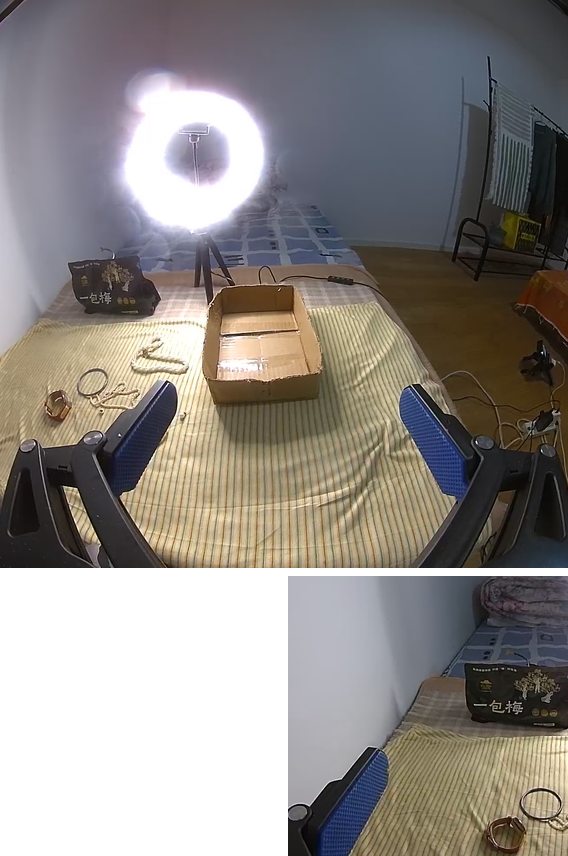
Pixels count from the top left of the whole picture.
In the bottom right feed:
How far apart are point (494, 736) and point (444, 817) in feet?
0.78

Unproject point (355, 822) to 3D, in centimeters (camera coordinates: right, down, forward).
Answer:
(-2.6, 3.6, 9.3)

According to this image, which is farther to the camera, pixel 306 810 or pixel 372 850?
pixel 372 850

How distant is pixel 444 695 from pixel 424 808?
39.8 centimetres

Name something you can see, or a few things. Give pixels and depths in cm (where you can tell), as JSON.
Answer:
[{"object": "black snack bag", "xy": [519, 702], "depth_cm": 62.2}, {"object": "thin metal bangle", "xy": [542, 802]}, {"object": "brown leather watch", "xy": [505, 835], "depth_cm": 42.2}, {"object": "striped yellow cloth", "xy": [429, 797], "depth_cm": 51.4}]

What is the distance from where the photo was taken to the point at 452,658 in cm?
111.5

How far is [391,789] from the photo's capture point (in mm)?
541

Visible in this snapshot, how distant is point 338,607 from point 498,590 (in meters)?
0.98

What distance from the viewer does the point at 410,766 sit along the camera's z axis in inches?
23.21

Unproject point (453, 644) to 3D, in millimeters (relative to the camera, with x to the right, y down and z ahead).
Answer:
(98, -280, 1114)

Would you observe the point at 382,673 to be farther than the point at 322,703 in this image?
Yes

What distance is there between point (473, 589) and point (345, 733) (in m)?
1.05

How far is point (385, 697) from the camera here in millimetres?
682

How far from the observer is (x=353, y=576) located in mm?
511

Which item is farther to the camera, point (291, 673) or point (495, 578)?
point (495, 578)

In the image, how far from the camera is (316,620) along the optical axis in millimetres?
447

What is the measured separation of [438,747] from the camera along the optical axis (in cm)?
62.9

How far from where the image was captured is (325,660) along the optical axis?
0.48 meters
